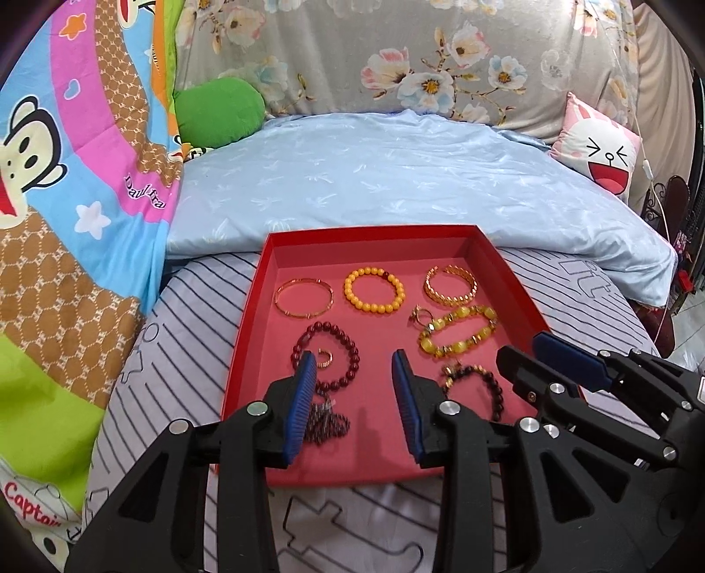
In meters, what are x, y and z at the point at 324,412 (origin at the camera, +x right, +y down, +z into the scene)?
(-0.020, 0.086, 0.172)

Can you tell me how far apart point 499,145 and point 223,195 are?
794 mm

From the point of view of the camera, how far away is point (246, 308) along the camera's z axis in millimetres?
198

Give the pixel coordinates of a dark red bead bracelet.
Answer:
(326,353)

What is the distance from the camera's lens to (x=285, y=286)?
28.4 centimetres

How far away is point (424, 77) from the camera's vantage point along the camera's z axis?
74.7 centimetres

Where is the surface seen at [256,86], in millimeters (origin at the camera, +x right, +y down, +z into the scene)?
(-355, -739, 756)

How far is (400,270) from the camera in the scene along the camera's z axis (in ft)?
0.986

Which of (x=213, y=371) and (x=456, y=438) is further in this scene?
(x=213, y=371)

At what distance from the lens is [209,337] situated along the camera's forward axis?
9.34 inches

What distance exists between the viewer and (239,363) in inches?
6.81

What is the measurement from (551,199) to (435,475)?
1.744ft

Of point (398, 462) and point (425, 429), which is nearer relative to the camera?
point (425, 429)

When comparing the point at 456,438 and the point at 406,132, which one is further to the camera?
the point at 406,132

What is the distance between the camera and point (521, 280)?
286 mm

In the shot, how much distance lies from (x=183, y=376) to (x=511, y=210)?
476mm

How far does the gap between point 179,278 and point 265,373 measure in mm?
198

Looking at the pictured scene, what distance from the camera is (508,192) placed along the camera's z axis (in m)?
0.411
